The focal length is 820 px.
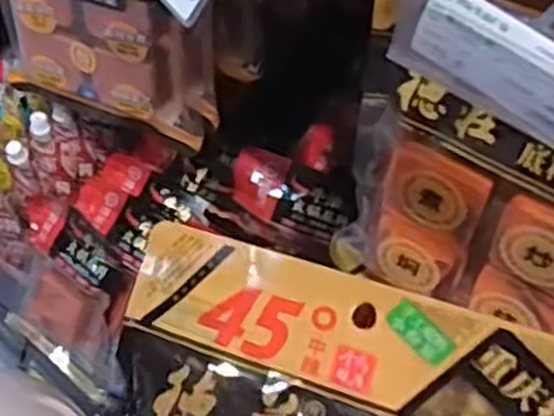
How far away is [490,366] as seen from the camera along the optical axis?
32.4 centimetres

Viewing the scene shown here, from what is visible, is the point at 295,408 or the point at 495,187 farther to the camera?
the point at 495,187

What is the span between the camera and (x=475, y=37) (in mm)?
321

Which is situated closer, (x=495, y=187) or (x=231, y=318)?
(x=231, y=318)

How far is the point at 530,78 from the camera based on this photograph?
318 mm

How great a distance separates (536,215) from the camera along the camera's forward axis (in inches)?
18.12

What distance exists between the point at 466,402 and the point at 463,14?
14.5 centimetres

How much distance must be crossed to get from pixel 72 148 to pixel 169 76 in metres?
0.19

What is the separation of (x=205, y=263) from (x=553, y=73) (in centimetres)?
15.2

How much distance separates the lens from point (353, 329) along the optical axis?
334 millimetres

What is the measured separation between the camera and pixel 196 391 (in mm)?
332

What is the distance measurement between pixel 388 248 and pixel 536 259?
0.10 metres

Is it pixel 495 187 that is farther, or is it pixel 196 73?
pixel 196 73

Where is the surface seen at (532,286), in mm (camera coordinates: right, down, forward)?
(141, 43, 497)

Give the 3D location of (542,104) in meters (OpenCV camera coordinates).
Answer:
(0.096, -0.039, 0.322)

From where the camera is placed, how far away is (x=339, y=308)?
336mm

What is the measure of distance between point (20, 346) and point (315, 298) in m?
0.56

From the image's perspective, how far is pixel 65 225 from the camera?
754 millimetres

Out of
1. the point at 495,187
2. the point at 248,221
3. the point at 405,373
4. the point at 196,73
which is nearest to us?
the point at 405,373

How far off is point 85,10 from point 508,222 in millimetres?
344

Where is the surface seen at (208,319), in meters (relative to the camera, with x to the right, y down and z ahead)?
(-0.029, 0.046, 0.343)

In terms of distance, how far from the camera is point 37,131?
0.77m

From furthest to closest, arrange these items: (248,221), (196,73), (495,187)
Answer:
(248,221), (196,73), (495,187)
